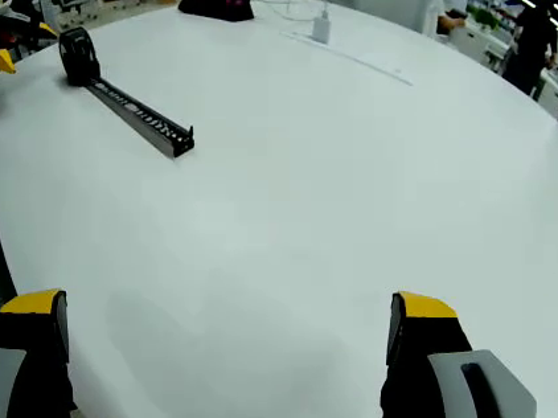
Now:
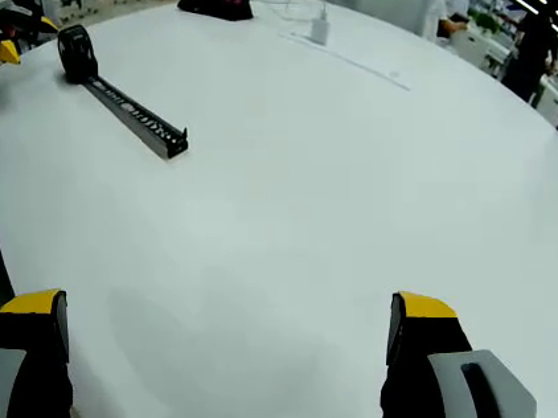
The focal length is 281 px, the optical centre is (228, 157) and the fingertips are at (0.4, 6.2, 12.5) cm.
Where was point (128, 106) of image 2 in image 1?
[132, 106]
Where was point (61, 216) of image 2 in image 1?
[65, 218]
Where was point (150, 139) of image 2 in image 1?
[155, 138]
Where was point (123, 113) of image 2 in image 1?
[127, 113]
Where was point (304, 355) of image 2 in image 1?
[313, 353]
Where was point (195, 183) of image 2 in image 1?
[199, 182]
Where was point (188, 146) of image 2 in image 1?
[194, 145]
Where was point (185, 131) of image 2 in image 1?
[191, 129]
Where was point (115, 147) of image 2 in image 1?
[119, 147]
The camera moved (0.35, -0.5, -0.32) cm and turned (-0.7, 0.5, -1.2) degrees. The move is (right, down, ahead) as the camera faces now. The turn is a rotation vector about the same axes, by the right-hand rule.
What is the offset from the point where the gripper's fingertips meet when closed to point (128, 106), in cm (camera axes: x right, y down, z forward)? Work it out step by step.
In image 1: (132, 106)
Lens distortion: small
With the camera's turn undone = (132, 106) rotated by (0.7, -0.5, 1.2) degrees = (130, 100)
Parallax in y = 100 − 106 = -6 px, too small to triangulate
Estimated depth ≈ 31.2 cm
Right of the camera ≈ -11.7 cm
Down from the camera ≈ -6.1 cm
Offset = (right, down, depth) − fingertips = (-11.7, -6.1, 31.2) − (0.4, 6.2, 12.5) = (-12.1, -12.3, 18.7) cm
Would the fingertips close on that exact spot? no
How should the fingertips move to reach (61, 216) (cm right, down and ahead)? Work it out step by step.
In image 1: (65, 218)
Lens distortion: too large to triangulate
Estimated depth ≈ 21.1 cm
Right of the camera ≈ -14.6 cm
Down from the camera ≈ 5.1 cm
Offset = (right, down, depth) − fingertips = (-14.6, 5.1, 21.1) − (0.4, 6.2, 12.5) = (-15.0, -1.1, 8.6) cm
Would the fingertips close on that exact spot? no
